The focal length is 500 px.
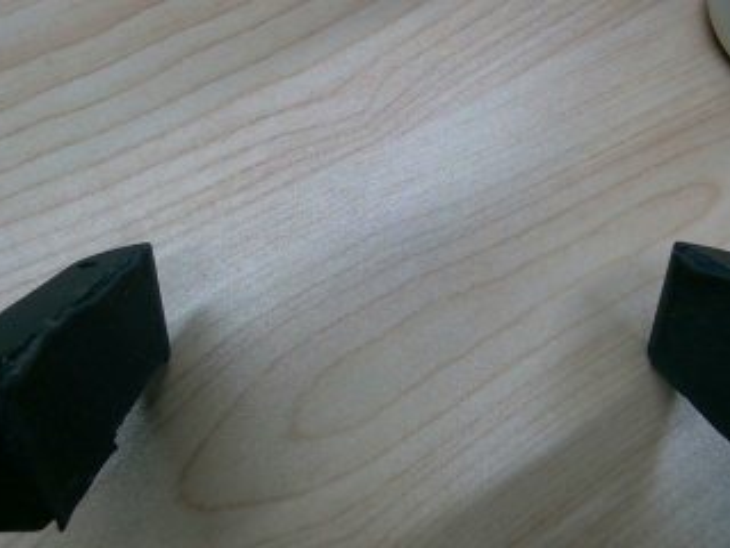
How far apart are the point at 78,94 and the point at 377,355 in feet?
0.31

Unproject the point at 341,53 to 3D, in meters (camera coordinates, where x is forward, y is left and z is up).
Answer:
(0.123, 0.006, 0.055)

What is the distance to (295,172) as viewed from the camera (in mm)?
110

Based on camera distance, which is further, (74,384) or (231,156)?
(231,156)

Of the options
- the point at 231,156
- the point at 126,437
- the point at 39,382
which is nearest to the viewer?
the point at 39,382

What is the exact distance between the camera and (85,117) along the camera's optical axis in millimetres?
116

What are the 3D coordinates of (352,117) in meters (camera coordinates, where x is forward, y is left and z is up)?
(0.116, 0.003, 0.037)

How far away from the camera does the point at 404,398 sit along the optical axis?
9.2 cm

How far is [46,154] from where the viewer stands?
0.369 ft

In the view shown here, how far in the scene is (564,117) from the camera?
116mm

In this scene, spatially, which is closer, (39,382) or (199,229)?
(39,382)

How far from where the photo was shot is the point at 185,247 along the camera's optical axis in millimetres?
104

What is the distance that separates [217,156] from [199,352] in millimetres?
45

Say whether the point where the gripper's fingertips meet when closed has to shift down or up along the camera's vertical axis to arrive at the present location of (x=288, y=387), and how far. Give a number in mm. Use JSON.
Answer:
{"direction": "down", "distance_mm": 19}

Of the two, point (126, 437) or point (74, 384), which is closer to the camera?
point (74, 384)

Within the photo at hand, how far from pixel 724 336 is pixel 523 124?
6.5 cm

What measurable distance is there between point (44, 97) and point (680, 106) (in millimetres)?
152

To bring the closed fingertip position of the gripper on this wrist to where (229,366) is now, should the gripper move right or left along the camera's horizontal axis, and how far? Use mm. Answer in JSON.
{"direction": "left", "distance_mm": 38}

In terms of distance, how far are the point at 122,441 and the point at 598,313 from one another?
93 millimetres

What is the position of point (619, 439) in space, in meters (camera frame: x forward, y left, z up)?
(0.089, -0.046, -0.030)

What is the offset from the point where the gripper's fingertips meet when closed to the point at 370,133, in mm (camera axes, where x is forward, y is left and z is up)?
(3, 11, 34)

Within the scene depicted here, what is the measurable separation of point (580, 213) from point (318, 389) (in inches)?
2.63

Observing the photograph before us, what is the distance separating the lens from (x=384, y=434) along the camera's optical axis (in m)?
0.09

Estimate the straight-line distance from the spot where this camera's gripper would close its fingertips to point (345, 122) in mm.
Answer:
41

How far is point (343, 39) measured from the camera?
0.409 ft

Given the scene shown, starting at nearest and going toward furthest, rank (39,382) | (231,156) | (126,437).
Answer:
(39,382) < (126,437) < (231,156)

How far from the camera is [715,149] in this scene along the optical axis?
112 millimetres
